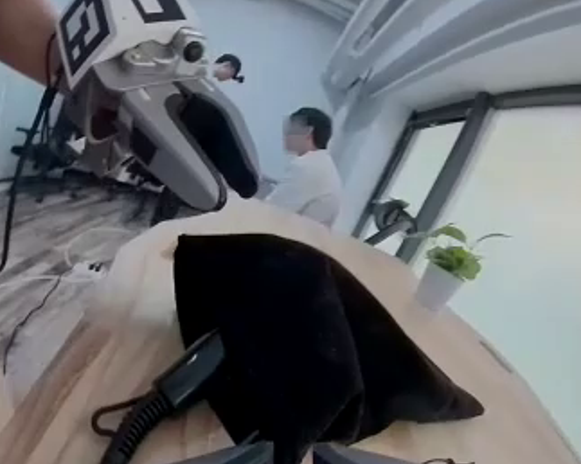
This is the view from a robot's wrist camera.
What's the distance to the person at pixel (306, 159) from the camera position?
140 centimetres
How far off is the spot at (74, 177) from whoever took this picture?
297 centimetres
At what distance from the camera does the spot at (411, 324) appear?
45 centimetres
